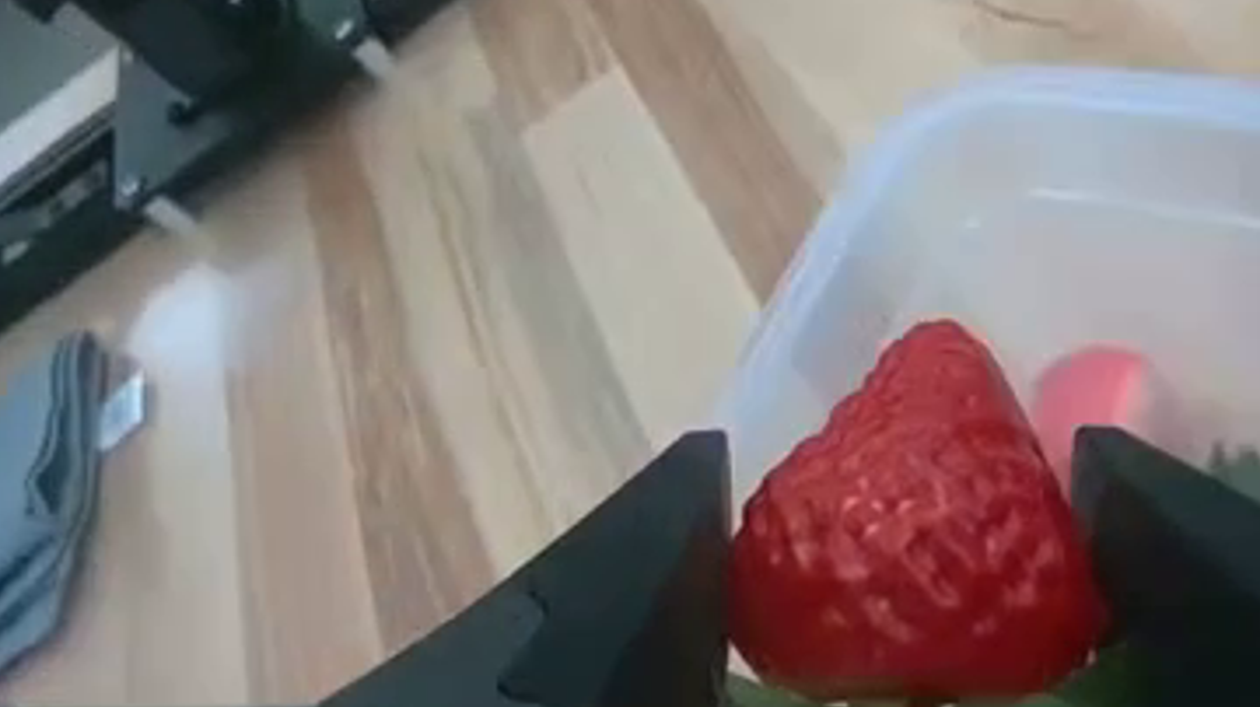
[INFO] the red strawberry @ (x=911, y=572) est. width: 3 cm
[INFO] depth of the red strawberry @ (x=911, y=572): 9 cm
